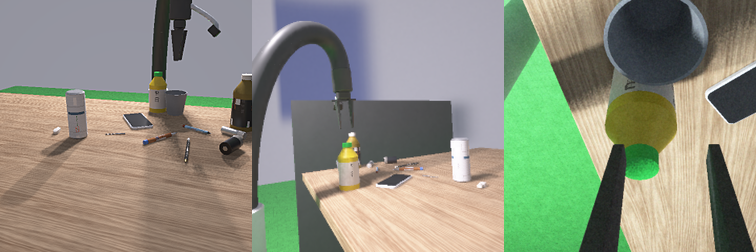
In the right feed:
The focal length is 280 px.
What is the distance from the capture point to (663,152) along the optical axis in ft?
1.377

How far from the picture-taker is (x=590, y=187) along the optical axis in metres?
2.253

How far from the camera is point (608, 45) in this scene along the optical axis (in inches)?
8.38

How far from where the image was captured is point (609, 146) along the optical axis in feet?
1.361

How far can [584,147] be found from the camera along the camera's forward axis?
1.902 metres

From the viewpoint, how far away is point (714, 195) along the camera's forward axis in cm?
10.7

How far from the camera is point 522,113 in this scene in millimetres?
1710

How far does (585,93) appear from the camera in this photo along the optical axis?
346 mm

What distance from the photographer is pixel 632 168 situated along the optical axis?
0.702 feet
